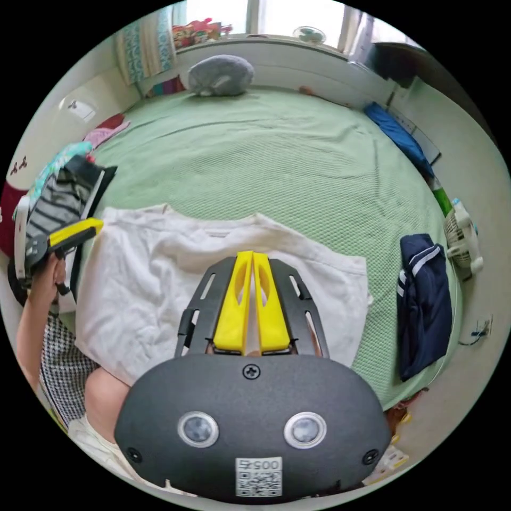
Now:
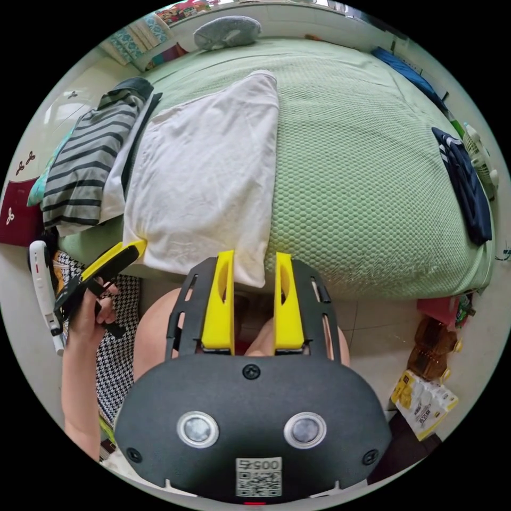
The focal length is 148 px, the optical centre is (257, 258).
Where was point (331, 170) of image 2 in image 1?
hidden
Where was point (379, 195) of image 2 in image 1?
hidden
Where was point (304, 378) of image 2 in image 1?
on the gripper
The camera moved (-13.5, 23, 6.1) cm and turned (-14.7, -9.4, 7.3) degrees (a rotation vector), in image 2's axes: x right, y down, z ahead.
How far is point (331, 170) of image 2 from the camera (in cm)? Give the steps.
Same point in image 1: hidden, so can't triangulate
Depth ≈ 17.4 cm
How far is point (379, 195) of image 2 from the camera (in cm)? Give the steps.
Same point in image 1: hidden, so can't triangulate
Depth ≈ 15.8 cm
